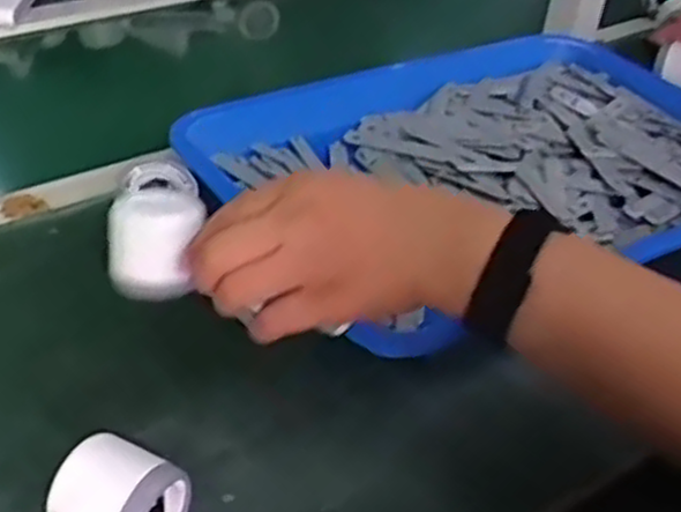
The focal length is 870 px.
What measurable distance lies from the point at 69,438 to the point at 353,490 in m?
0.169

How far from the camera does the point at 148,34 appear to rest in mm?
1109

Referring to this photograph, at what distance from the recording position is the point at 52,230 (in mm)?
648

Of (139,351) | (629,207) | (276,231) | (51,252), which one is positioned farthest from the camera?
(629,207)

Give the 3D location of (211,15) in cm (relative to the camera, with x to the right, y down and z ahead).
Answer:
(-16.5, -30.4, 112.5)

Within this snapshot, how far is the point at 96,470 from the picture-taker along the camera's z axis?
42.8cm

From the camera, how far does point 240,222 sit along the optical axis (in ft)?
1.528

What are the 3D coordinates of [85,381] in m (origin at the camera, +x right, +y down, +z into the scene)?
(-0.160, 0.079, 0.532)

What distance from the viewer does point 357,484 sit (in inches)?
19.19

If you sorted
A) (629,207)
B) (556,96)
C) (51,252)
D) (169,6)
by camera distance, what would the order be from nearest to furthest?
1. (51,252)
2. (629,207)
3. (556,96)
4. (169,6)

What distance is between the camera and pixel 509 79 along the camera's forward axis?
91.2cm

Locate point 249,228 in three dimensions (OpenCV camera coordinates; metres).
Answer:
(-0.048, -0.014, 0.462)

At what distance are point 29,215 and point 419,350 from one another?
0.321 metres

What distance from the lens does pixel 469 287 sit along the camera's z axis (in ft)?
1.601

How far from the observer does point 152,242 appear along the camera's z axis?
526 millimetres

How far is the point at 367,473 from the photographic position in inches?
19.52

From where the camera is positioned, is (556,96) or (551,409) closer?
(551,409)

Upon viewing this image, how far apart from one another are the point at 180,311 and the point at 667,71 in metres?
0.623

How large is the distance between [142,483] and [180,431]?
0.080 meters

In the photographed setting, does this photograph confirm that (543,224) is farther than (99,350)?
No

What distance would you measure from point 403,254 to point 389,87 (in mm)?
427

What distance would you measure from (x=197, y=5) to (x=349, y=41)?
33.2 cm
